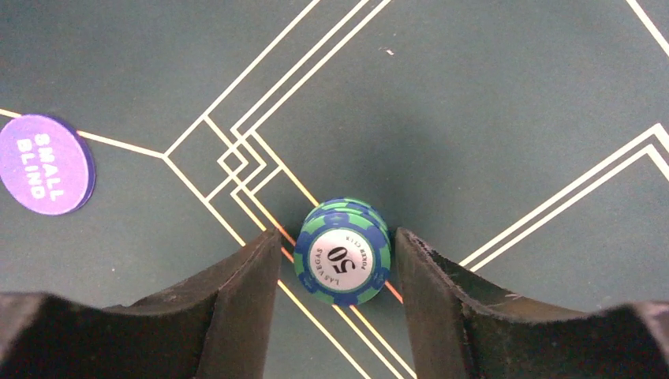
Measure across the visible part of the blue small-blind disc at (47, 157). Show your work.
Physical size ≈ 4.8 cm
Edges: (47, 116), (47, 215)
Size in pixels = 215 - 116 = 99 px
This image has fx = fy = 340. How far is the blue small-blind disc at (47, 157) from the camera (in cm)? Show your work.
Distance from the camera = focal length · physical size / size in pixels = 340 · 4.8 / 99 = 16.5 cm
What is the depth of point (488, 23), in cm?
12.9
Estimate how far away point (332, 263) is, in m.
0.139
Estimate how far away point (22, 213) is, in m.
0.171
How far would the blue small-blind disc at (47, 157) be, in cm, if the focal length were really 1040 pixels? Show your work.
Distance from the camera = focal length · physical size / size in pixels = 1040 · 4.8 / 99 = 50.4 cm
